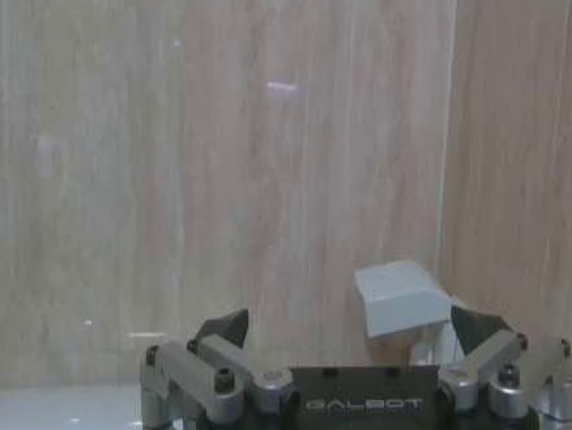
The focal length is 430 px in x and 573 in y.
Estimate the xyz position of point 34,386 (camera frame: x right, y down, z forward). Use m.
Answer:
(-0.306, 0.157, 0.564)

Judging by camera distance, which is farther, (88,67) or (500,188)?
(88,67)

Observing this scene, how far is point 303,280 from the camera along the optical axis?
0.560 metres

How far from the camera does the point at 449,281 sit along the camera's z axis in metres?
0.515

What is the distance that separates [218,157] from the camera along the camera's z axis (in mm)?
543

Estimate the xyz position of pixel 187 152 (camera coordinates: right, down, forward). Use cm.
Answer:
(-12.0, -5.8, 54.2)

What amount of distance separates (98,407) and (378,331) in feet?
0.965

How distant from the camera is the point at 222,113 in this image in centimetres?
53.6

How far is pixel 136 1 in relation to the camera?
0.515 metres

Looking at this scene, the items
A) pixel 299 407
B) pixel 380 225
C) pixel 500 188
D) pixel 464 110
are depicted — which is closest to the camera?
pixel 299 407

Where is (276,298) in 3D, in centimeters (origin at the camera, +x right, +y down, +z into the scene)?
(-1.1, 8.2, 56.4)

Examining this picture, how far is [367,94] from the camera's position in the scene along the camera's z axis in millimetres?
533

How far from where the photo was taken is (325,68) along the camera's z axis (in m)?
0.530

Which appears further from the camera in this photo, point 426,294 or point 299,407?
point 426,294

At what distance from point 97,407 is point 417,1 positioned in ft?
1.662

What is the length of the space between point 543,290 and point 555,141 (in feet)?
0.313

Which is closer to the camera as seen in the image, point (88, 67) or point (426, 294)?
point (426, 294)

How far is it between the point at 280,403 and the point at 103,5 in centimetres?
50.3

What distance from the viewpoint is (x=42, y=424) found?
437 millimetres

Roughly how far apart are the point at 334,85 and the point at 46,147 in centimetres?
35.2

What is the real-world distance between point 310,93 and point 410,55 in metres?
0.135

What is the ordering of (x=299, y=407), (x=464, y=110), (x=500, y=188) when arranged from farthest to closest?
(x=464, y=110) → (x=500, y=188) → (x=299, y=407)

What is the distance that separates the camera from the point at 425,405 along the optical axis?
0.115 m
